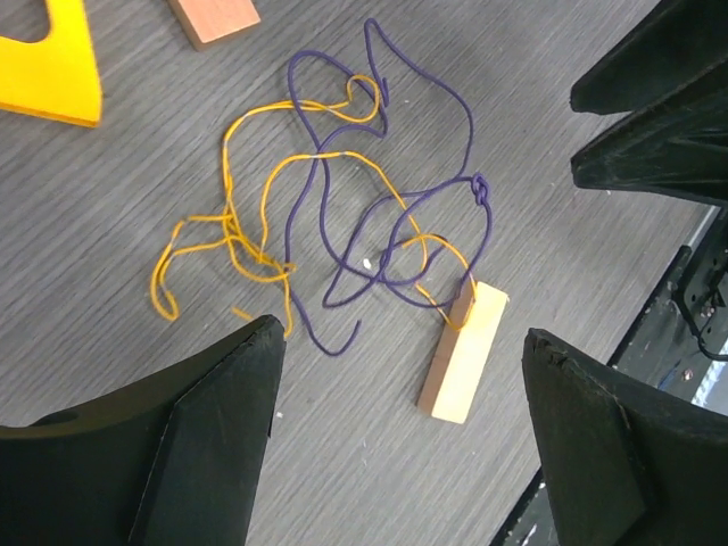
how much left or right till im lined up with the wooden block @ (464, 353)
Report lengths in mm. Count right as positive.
+31

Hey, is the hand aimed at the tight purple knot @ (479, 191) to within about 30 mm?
nope

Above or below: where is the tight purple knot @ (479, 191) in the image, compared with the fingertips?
above

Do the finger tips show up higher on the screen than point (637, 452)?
yep

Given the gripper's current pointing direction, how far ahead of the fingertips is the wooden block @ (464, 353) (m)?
0.054

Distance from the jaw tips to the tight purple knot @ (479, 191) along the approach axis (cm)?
12.7

